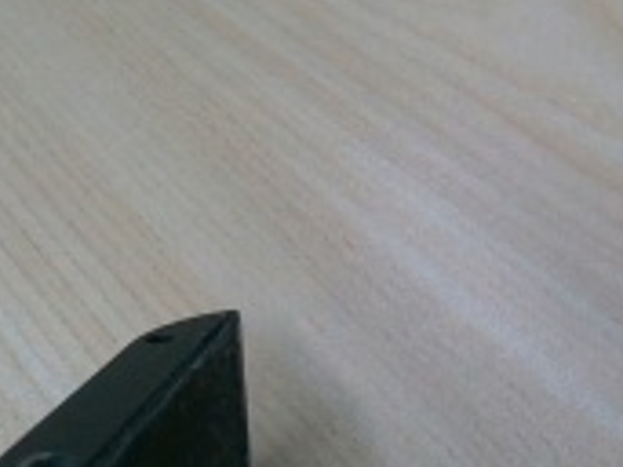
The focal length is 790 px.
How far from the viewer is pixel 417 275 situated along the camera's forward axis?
4.60 inches

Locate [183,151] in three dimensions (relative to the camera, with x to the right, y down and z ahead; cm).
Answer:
(-2.0, -1.3, 13.8)

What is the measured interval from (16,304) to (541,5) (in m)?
0.101

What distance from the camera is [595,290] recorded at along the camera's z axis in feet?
0.361

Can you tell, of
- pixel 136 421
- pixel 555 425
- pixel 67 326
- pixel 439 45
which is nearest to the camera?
pixel 136 421

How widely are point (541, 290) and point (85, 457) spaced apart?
0.236 ft

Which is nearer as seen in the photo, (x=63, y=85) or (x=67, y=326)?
(x=67, y=326)

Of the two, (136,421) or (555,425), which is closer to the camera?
(136,421)

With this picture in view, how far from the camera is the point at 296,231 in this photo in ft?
0.410

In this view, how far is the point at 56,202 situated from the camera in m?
0.136

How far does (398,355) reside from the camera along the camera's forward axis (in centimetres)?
11.0

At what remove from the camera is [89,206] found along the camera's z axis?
5.30 inches

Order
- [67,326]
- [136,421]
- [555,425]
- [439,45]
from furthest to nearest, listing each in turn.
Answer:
[439,45], [67,326], [555,425], [136,421]

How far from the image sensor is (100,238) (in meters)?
0.130

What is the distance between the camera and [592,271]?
112 millimetres

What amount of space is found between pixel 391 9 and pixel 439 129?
31 mm

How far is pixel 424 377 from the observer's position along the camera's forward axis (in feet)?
0.352

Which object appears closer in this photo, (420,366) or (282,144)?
(420,366)

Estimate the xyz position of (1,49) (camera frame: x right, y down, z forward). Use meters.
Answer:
(-0.054, -0.033, 0.159)

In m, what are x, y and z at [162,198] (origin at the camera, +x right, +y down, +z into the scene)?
(-0.023, -0.005, 0.133)
